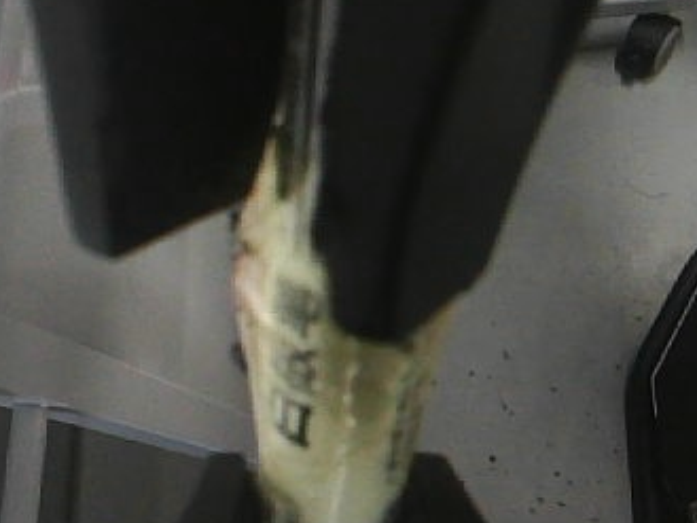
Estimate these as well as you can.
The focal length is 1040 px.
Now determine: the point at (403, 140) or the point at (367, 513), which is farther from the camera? The point at (367, 513).
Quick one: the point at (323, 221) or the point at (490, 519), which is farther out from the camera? The point at (490, 519).
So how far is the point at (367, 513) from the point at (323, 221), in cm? 3.5 cm.
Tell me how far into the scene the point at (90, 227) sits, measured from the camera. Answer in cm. 8.8 cm.
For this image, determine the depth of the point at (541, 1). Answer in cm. 6.8 cm.
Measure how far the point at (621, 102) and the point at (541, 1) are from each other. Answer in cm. 104.2 cm.
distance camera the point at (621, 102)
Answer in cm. 106.6 cm.
